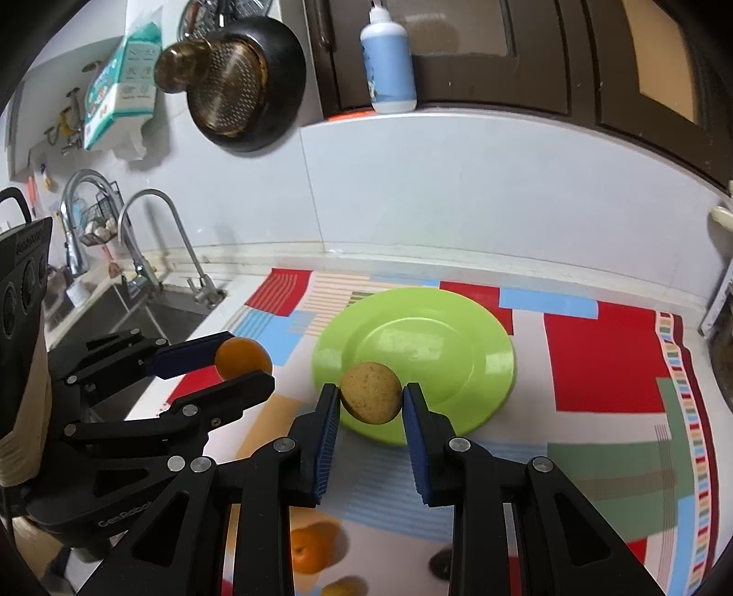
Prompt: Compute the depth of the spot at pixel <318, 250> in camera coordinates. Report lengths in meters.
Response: 0.443 m

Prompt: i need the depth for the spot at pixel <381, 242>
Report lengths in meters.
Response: 0.401 m

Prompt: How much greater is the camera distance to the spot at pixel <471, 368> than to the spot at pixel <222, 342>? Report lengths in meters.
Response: 0.136 m

